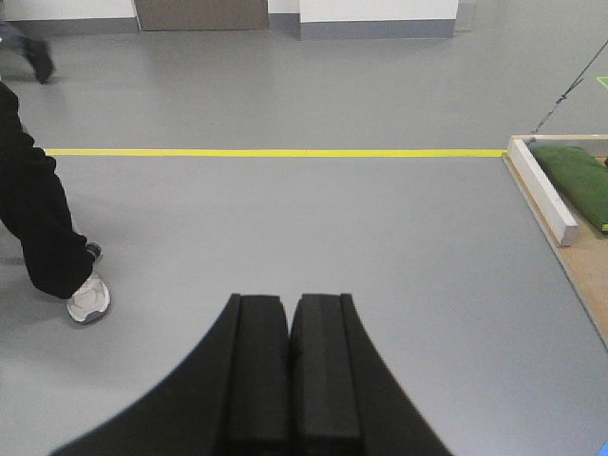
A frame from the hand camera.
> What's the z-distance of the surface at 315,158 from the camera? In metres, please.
It's 1.863 metres away.
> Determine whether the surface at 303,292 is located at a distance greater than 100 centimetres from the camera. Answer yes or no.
Yes
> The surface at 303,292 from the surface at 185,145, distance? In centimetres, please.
Around 99.4 centimetres, point to point.
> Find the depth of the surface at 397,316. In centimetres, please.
120.6 centimetres or so.
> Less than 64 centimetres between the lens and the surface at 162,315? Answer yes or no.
No
